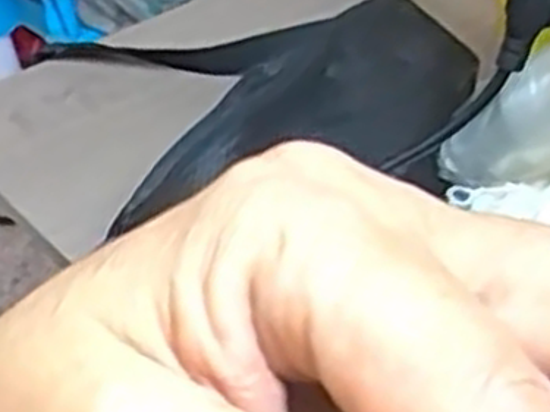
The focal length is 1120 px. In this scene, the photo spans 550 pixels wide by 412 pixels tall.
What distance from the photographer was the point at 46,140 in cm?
79.0

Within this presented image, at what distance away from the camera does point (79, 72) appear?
2.720ft

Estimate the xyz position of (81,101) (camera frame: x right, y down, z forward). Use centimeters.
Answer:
(-14.0, -7.5, 80.6)

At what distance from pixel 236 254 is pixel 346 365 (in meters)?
0.020

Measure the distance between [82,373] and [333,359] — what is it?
0.101 ft

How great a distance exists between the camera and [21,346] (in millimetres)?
147

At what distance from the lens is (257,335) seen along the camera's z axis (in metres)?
0.140

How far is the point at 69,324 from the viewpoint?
14.4 centimetres

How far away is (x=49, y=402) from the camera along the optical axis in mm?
137

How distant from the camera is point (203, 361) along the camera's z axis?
139mm

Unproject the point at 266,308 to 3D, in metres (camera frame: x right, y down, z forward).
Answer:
(-0.001, 0.013, 0.138)

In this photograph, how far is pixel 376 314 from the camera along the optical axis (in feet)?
0.435

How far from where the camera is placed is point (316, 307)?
0.443 feet

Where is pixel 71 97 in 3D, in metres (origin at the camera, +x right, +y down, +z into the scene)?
(-0.147, -0.078, 0.807)
